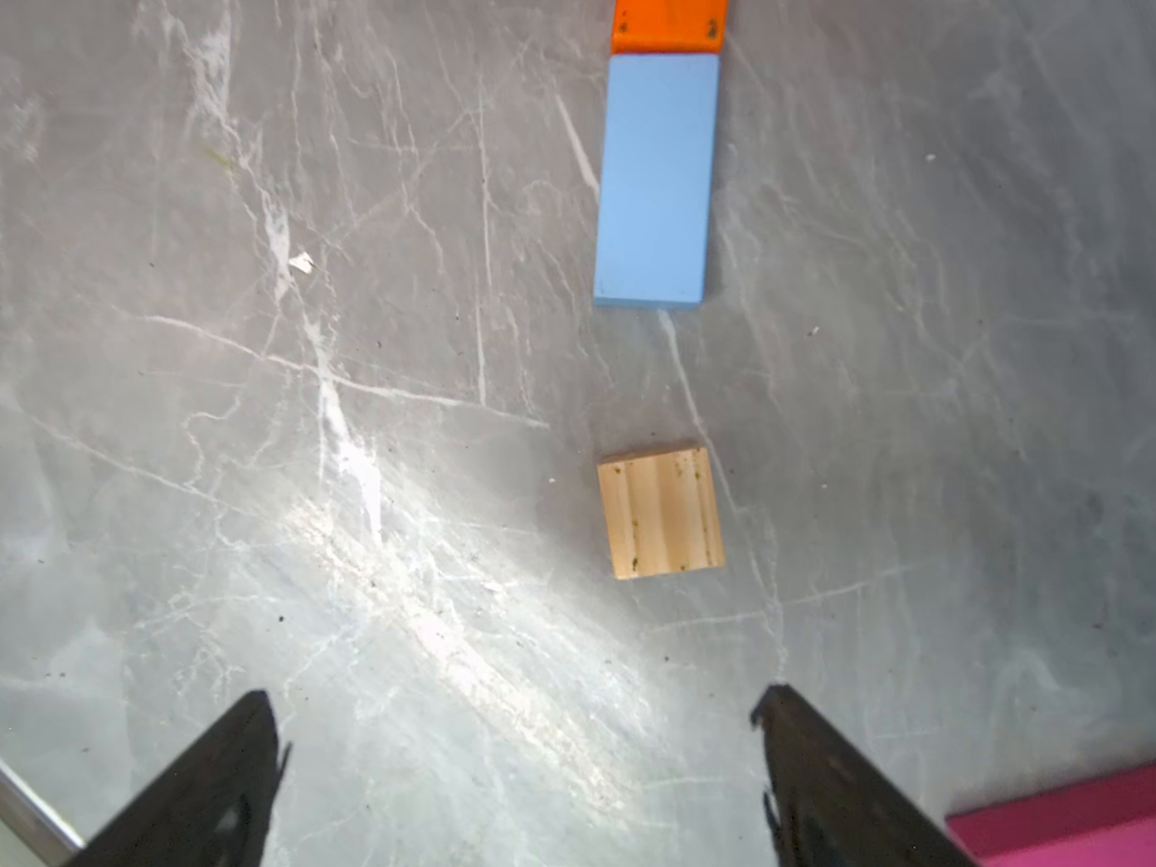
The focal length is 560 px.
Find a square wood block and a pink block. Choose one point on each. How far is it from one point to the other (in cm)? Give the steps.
Square wood block: at (660, 512), depth ~ 14.9 cm
Pink block: at (1112, 841), depth ~ 13.9 cm
Offset across the image ~ 13.3 cm
Depth offset = 14.9 - 13.9 = 1.0 cm
Total distance = sqrt(offset across the image**2 + depth offset**2) = sqrt(13.3**2 + 1.0**2) = 13.3 cm
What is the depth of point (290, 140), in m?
0.176
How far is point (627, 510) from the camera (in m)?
0.151
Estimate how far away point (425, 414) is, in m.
0.172
